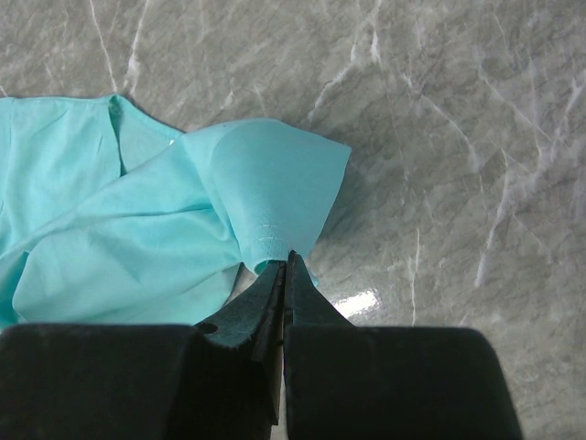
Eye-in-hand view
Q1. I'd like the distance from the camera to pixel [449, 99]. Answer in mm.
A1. About 246mm

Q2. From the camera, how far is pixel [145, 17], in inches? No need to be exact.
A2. About 12in

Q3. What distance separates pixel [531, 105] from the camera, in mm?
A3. About 231mm

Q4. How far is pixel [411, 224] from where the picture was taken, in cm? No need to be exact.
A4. About 27cm

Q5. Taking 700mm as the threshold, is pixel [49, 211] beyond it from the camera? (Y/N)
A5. N

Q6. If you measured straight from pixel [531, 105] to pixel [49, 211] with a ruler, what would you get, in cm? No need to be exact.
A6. About 45cm

